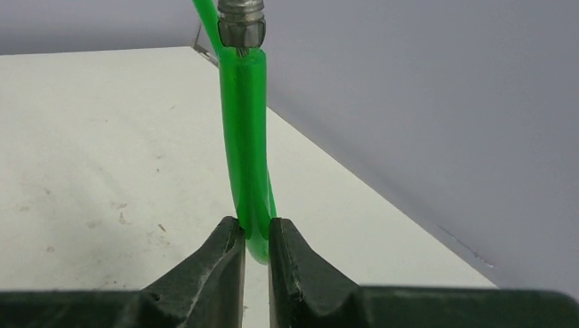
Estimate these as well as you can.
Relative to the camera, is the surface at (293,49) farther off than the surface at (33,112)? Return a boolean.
True
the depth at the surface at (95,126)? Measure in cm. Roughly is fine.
Roughly 50 centimeters.
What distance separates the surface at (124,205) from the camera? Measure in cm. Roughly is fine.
Roughly 42 centimeters.
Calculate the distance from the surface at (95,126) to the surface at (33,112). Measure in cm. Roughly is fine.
Roughly 8 centimeters.
